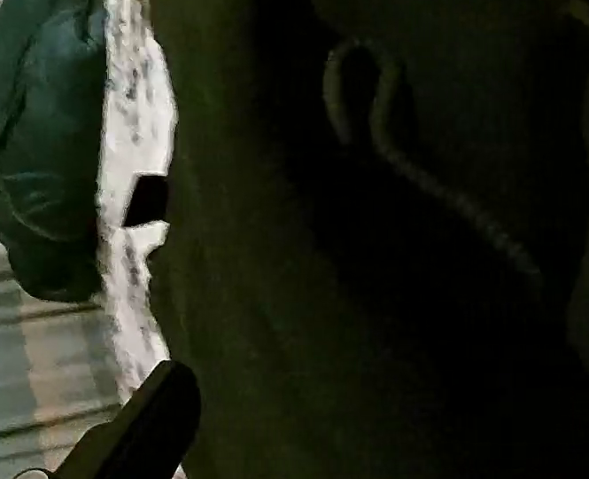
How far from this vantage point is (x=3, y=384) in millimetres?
1745

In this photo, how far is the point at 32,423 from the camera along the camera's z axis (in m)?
1.657

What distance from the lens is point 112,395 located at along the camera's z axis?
1.825 m

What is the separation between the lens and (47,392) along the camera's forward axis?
5.817 ft
